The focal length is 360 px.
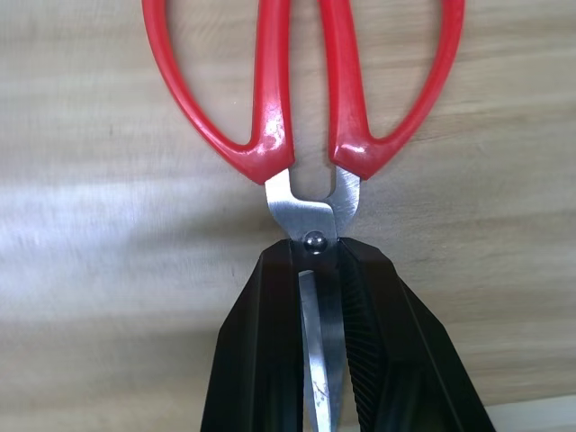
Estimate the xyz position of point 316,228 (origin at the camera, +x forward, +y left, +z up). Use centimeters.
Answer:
(9.6, -0.8, -0.3)

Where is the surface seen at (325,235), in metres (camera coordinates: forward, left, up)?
(0.096, -0.010, -0.005)

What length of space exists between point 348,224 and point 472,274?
0.047 metres

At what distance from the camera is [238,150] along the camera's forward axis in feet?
0.309

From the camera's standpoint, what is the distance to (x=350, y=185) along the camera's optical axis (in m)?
0.098

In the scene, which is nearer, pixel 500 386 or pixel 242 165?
pixel 242 165

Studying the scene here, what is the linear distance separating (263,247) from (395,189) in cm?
4.3

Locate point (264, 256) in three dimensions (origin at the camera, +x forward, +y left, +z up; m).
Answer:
(0.085, 0.005, -0.010)

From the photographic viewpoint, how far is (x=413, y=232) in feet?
0.357

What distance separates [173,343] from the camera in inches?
4.34

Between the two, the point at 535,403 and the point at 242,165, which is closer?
the point at 242,165

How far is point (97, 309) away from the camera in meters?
0.108

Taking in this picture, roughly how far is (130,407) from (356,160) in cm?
10.5

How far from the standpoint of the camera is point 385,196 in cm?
10.7

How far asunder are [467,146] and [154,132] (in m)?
0.093

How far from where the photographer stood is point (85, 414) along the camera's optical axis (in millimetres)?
112

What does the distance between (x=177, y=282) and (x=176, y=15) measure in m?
0.076

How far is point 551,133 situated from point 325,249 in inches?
3.12

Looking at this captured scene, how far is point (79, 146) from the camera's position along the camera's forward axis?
101 mm

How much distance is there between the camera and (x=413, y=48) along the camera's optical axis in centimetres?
10.0
